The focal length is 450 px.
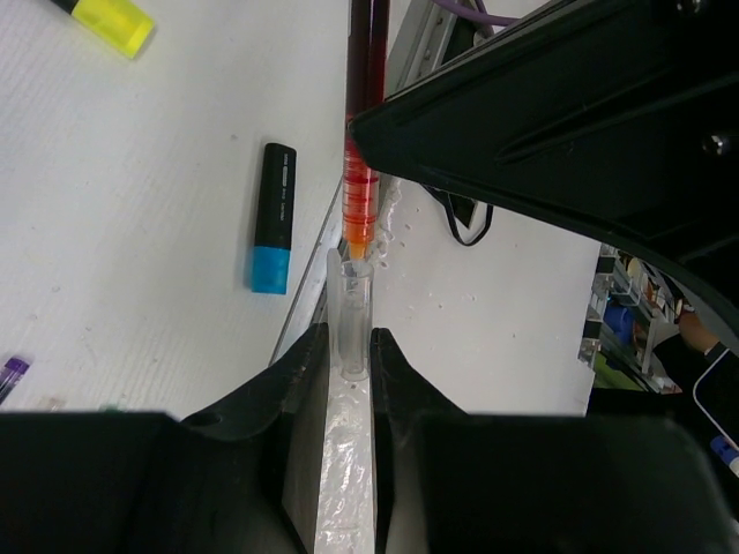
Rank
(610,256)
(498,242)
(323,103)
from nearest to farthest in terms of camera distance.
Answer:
(323,103) < (498,242) < (610,256)

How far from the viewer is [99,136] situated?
0.801 ft

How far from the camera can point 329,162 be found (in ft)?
1.172

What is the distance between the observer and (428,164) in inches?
4.30

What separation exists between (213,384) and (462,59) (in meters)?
0.259

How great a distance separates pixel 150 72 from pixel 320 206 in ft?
0.472

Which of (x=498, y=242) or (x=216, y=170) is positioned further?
(x=498, y=242)

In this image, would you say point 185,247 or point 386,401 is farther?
point 185,247

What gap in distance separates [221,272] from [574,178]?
0.241 meters

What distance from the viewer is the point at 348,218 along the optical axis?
0.124 metres

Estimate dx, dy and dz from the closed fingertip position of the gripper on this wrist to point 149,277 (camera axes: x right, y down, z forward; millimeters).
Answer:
(-123, -21, 118)

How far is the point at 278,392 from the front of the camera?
89 mm

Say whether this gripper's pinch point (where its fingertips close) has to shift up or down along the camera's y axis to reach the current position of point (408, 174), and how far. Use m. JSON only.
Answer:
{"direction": "up", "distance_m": 0.044}

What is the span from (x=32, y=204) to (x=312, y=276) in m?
0.183

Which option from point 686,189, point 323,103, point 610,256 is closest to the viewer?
point 686,189

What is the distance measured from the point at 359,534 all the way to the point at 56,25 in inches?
16.92

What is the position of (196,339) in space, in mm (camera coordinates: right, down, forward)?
(-108, 36, 290)

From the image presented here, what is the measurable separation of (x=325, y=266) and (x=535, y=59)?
0.921ft

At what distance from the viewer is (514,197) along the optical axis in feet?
0.366

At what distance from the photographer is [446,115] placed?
0.339ft

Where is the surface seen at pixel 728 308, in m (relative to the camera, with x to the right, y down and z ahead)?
(0.089, 0.006, 0.110)

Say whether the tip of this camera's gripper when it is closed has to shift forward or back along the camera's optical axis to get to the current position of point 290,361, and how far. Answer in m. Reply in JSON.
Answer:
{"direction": "back", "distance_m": 0.042}

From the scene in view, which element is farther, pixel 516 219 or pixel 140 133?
pixel 516 219

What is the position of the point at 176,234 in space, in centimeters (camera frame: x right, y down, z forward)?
(-11.6, -3.0, 27.7)

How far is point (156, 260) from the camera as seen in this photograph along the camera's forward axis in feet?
0.886

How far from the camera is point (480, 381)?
53.2cm

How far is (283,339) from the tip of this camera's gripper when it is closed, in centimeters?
19.7
